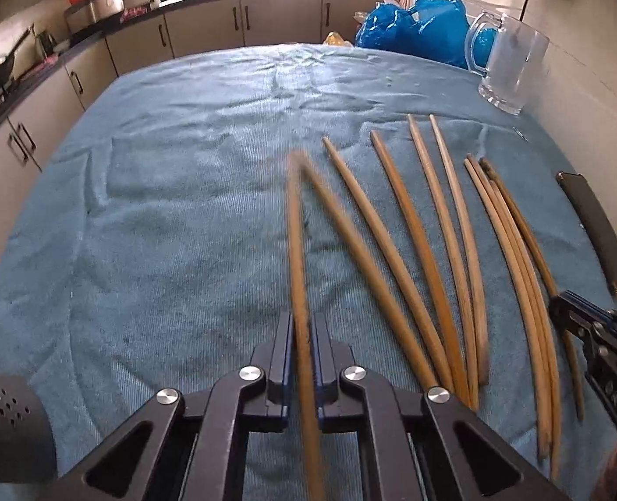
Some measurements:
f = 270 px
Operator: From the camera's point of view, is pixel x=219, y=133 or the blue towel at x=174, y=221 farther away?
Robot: pixel x=219, y=133
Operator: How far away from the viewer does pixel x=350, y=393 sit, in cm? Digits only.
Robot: 7.2
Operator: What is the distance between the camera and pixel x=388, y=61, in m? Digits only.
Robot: 0.315
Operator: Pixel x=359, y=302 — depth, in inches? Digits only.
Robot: 5.4
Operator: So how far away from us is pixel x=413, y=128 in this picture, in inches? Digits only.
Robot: 8.3
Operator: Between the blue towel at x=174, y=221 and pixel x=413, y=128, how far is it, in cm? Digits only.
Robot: 20.9
